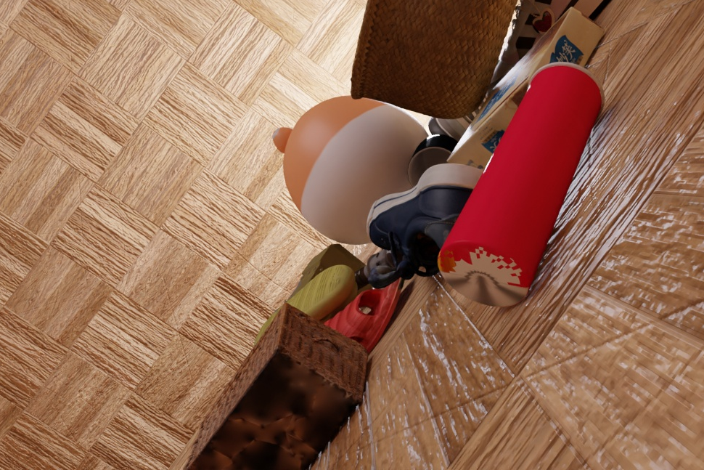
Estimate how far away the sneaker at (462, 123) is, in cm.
120.5
